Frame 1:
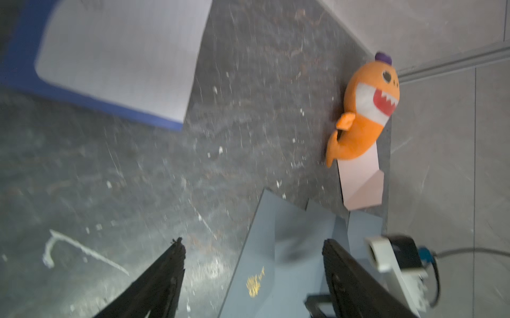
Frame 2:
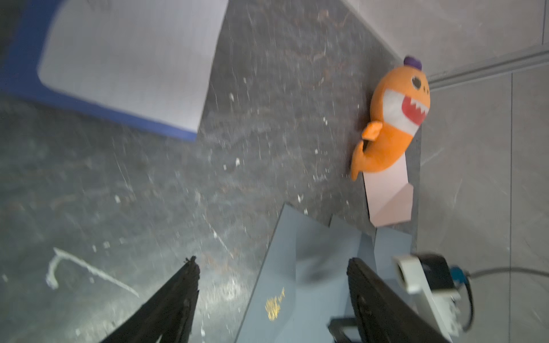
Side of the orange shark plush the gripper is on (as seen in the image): left
